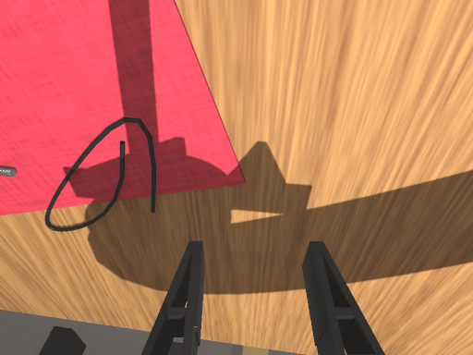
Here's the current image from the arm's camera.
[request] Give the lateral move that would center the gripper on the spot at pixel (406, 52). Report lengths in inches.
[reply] right: 2.8 inches
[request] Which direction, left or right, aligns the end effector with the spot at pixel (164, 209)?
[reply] left
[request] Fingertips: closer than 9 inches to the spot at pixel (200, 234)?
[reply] yep
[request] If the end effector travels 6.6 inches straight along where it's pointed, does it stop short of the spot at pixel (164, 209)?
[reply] nope
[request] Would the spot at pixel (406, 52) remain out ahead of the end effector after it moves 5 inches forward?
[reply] nope
